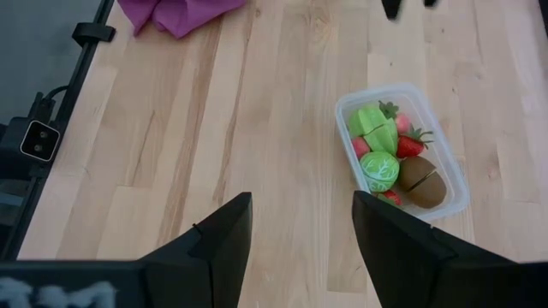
- From the fingertips, how far forward (along the gripper axis) is the strawberry at <412, 145>?
- About 23.7 centimetres along the axis.
- to reach the strawberry at <412, 145> do the jaws go right? Write 1 for yes and 0 for no.
- 1
